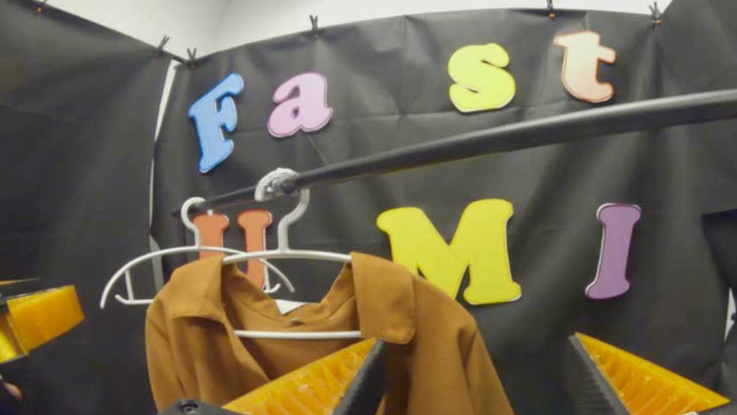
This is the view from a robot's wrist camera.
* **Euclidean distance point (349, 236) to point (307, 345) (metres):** 0.62
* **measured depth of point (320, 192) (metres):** 1.01
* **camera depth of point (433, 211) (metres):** 0.93
